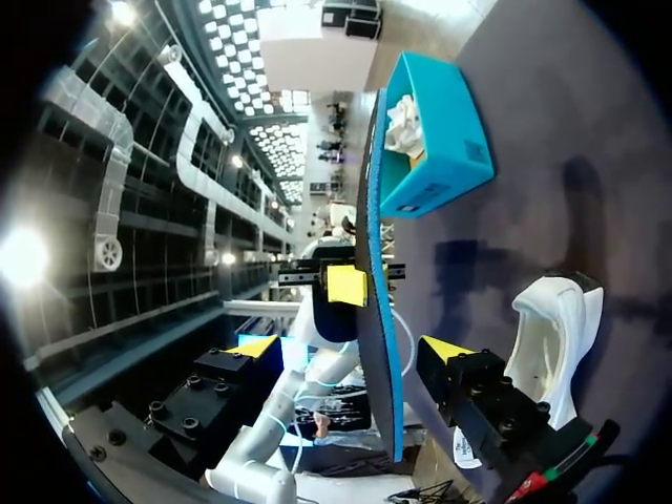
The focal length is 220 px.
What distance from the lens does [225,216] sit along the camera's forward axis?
6512mm

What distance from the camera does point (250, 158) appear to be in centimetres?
714.8

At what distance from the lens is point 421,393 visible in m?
0.564

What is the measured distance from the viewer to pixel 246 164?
703.5 centimetres

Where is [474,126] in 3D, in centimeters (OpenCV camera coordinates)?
(22.4, -24.0, 30.4)

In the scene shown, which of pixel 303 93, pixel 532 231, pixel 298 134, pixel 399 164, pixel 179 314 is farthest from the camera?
pixel 298 134

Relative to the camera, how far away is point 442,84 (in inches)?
11.93

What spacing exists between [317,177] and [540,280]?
7.785 metres

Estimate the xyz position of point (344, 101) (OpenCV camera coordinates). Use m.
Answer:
(-0.204, -5.294, 6.102)

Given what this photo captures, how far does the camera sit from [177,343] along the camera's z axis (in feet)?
13.720

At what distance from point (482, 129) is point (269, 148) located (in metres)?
8.395

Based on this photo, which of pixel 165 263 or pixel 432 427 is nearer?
pixel 432 427

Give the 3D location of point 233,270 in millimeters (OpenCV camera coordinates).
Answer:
(-4251, 441, 7213)

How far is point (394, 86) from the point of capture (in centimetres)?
41.6

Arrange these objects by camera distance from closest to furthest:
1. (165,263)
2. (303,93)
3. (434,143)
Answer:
(434,143), (165,263), (303,93)

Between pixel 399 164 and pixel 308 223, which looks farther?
pixel 308 223

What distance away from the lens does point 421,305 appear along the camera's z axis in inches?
25.02

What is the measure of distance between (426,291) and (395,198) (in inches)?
11.24

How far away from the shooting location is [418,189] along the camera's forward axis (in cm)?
40.6

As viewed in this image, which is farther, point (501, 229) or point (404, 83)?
point (404, 83)

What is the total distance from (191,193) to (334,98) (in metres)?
5.350

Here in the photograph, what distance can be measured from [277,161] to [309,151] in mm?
1261

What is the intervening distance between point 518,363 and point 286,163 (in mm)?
8415
